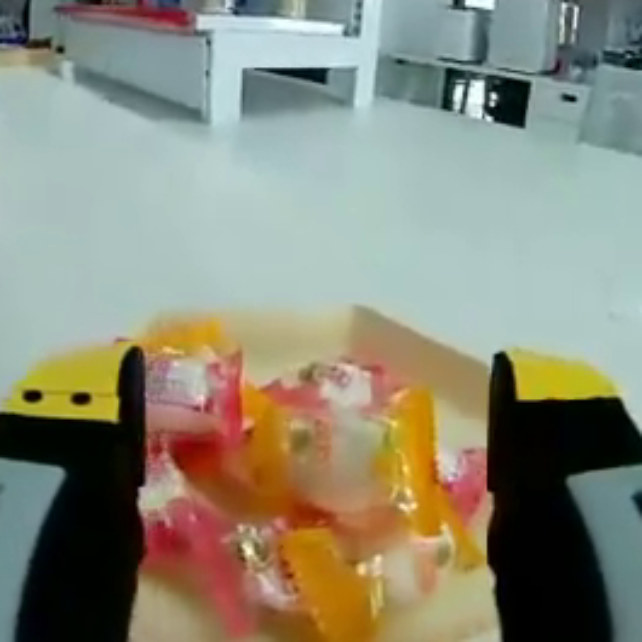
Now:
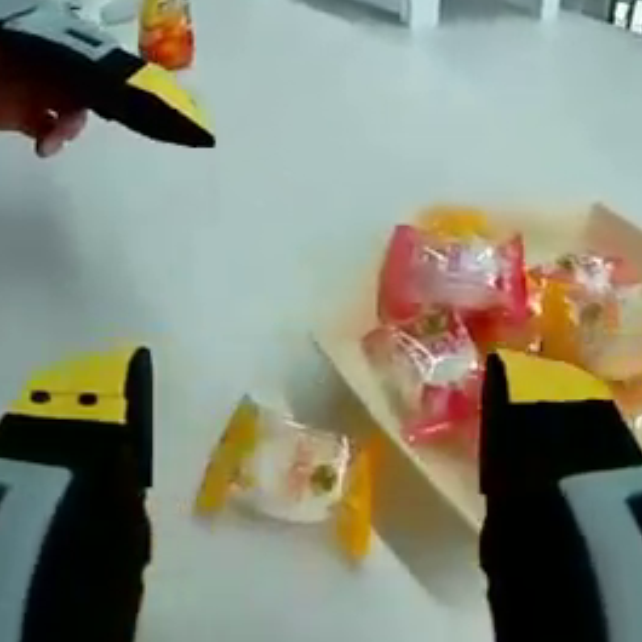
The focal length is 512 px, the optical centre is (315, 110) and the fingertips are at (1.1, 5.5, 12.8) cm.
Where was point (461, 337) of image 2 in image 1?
[163, 463]
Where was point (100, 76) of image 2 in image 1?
out of view
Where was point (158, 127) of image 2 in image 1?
out of view
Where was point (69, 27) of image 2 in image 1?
out of view
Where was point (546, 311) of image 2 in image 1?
[258, 438]
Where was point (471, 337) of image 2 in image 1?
[175, 464]
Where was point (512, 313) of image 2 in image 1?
[226, 439]
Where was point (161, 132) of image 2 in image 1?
out of view
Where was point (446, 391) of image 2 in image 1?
[148, 521]
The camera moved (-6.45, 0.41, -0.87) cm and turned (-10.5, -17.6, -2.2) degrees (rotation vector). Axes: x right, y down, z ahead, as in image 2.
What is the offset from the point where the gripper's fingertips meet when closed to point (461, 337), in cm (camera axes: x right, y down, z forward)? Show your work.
Match in image 1: (163, 463)
Lens distortion: too large to triangulate
Depth by eye ≈ 17.9 cm
Right of the camera ≈ 5.7 cm
Down from the camera ≈ 8.8 cm
Offset = (right, down, depth) - fingertips = (5.7, 8.8, 17.9) - (1.1, 5.5, 12.8) = (4.6, 3.3, 5.1) cm
Between the fingers? no
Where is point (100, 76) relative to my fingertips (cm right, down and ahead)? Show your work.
Match in image 1: out of view, so can't triangulate
Depth by eye ≈ 21.8 cm
Right of the camera ≈ -9.8 cm
Down from the camera ≈ -1.6 cm
Offset = (right, down, depth) - fingertips = (-9.8, -1.6, 21.8) - (1.1, 5.5, 12.8) = (-10.9, -7.1, 9.0) cm
Between the fingers? no
